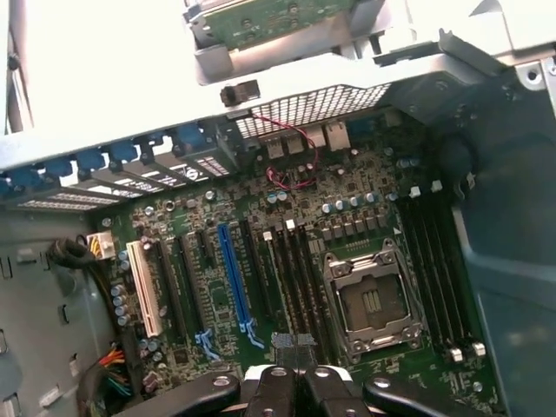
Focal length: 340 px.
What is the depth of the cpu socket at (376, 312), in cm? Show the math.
Real size: about 8.4 cm
Endpoints: (362, 256), (385, 347)
Apparent size = sqrt((385 - 362)^2 + (347 - 256)^2) = 94 px
Distance from the camera = focal length * real size / apparent size = 340 * 8.4 / 94 = 30.4 cm
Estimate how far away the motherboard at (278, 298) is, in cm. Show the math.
Real size: about 30.9 cm
Endpoints: (133, 332), (460, 257)
Apparent size = sqrt((460 - 133)^2 + (332 - 257)^2) = 335 px
Distance from the camera = focal length * real size / apparent size = 340 * 30.9 / 335 = 31.4 cm
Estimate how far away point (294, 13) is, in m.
0.289
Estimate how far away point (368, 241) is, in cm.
31.5
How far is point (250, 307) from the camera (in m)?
0.315
